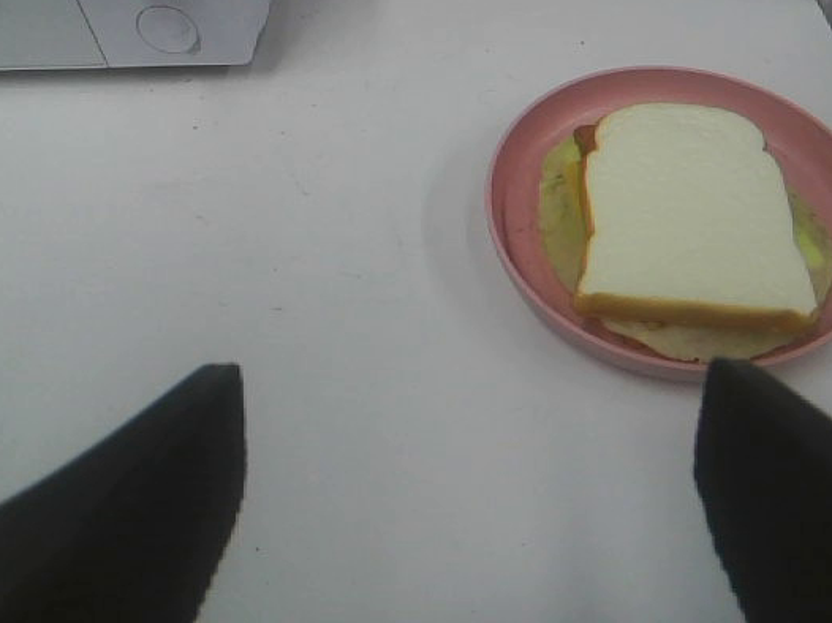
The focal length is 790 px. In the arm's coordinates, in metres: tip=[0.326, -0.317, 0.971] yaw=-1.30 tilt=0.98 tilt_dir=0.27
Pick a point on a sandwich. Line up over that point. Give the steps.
Sandwich: at (693, 222)
Where the gripper would land: below the picture
Gap right in the picture ≈ 0.113 m
Gap up in the picture ≈ 0.172 m
Picture right, in the arm's axes = (cos(yaw), sin(yaw)) = (cos(-1.30), sin(-1.30)) = (0.267, -0.964)
Picture up, in the arm's axes = (-sin(yaw), cos(yaw)) = (0.964, 0.267)
Move = gap right × picture right + gap up × picture up = 0.113 × (0.267, -0.964) + 0.172 × (0.964, 0.267) = (0.196, -0.063) m
New position = tip + move = (0.326, -0.317) + (0.196, -0.063) = (0.522, -0.380) m
Distance to move = √(0.196² + (-0.063)²) = 0.206 m
Lined up before moving (within 0.02 m)? 0.206 ≥ 0.02, so no
